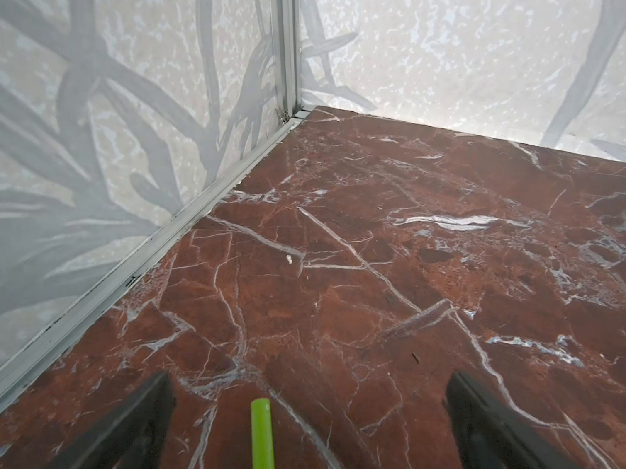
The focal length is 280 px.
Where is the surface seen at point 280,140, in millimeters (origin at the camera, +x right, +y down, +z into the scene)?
(-44, -117, 369)

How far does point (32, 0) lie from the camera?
0.594 feet

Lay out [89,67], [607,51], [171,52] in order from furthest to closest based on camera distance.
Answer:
[607,51]
[171,52]
[89,67]

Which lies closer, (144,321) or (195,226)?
(144,321)

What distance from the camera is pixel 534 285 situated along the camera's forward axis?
0.22m

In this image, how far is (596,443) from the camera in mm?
150

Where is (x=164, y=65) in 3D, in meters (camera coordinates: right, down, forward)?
(-0.150, -0.160, 0.277)

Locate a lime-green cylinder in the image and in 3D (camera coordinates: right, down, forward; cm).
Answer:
(262, 437), at (-2.6, 9.6, 14.3)

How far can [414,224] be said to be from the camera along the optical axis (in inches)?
10.27

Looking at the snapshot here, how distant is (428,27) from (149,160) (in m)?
0.38

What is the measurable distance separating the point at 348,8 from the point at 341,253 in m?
0.35

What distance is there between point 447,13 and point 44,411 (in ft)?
1.69

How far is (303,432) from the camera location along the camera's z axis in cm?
15.2

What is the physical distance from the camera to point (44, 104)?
201 mm

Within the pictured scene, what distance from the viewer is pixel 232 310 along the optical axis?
20.0 centimetres

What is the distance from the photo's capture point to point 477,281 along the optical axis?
218mm

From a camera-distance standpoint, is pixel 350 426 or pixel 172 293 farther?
pixel 172 293

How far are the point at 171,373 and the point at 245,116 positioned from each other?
34.3 cm
